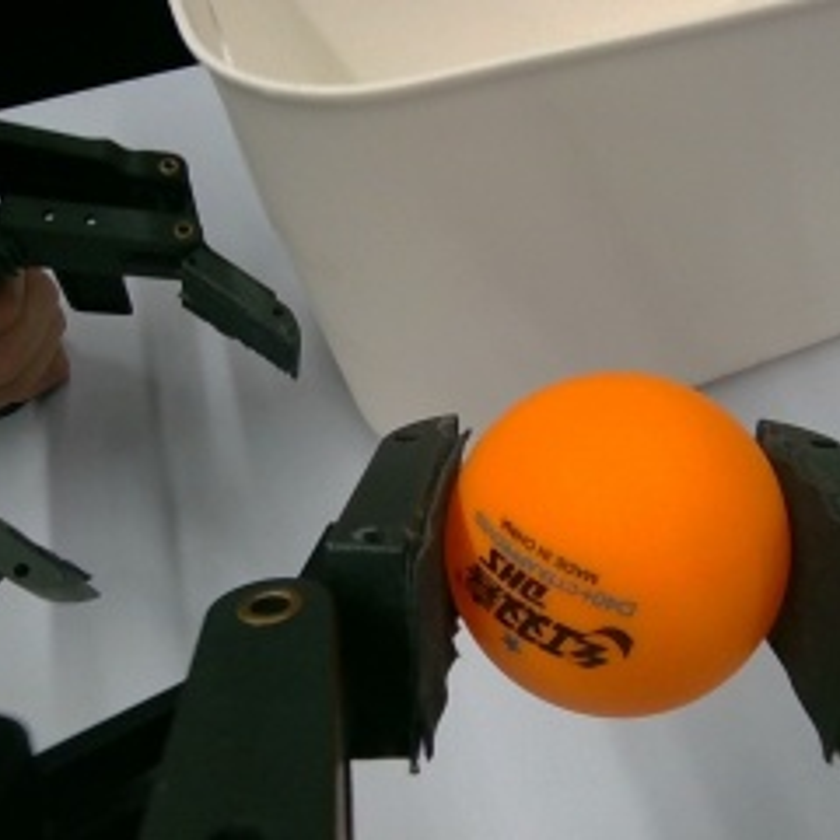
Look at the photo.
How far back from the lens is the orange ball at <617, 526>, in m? 0.063 metres
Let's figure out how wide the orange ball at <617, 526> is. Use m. 0.033 metres
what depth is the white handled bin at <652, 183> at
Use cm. 17.1 centimetres
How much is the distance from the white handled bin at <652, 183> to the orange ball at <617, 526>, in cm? 12.6 centimetres
